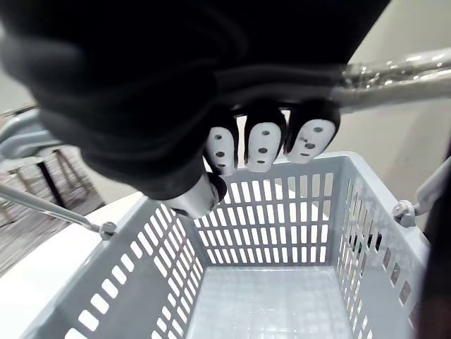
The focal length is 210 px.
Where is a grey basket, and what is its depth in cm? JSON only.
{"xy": [303, 254], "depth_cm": 32.0}
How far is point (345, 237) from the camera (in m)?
0.253
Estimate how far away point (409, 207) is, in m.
0.120
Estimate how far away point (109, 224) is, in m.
0.200
